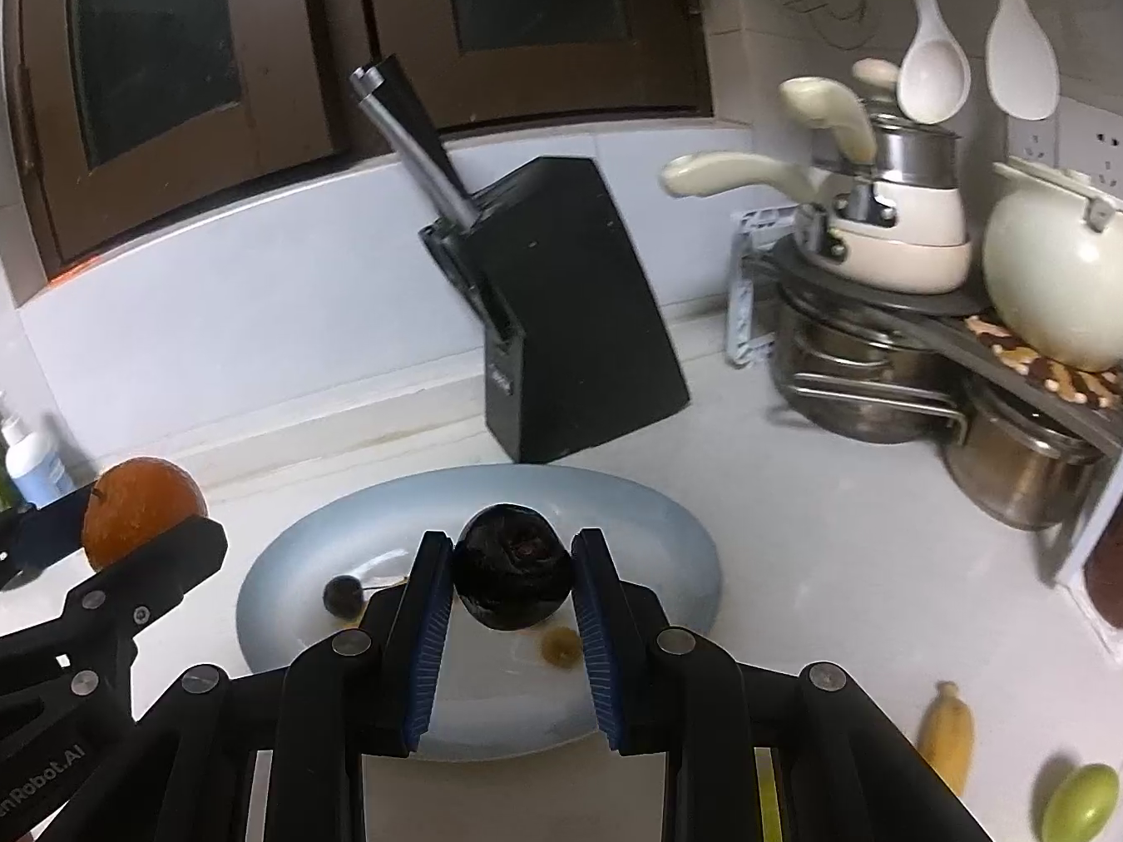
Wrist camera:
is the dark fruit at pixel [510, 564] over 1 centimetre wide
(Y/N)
Y.

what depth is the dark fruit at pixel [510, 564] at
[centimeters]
11.1 centimetres.

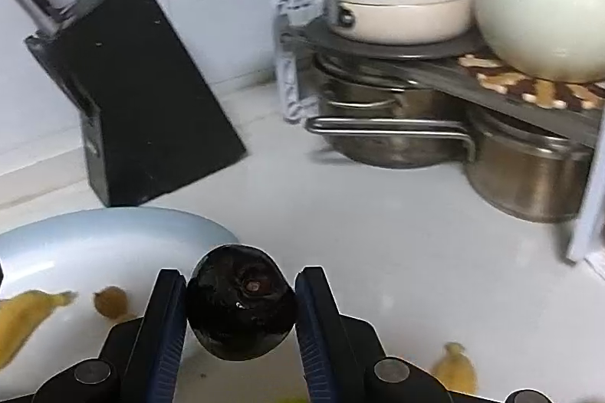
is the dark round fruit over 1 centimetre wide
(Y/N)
Y.

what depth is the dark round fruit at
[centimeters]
11.1 centimetres.

